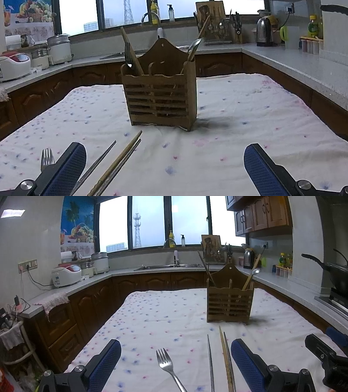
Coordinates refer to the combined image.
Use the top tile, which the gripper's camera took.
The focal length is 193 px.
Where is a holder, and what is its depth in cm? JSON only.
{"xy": [161, 96], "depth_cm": 38.9}
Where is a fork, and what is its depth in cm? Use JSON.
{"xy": [47, 158], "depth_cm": 30.1}
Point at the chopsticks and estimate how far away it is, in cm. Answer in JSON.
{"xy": [110, 175], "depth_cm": 26.4}
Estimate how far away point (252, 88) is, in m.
0.56
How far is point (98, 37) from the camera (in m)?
2.18
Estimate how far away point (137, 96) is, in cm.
40.9
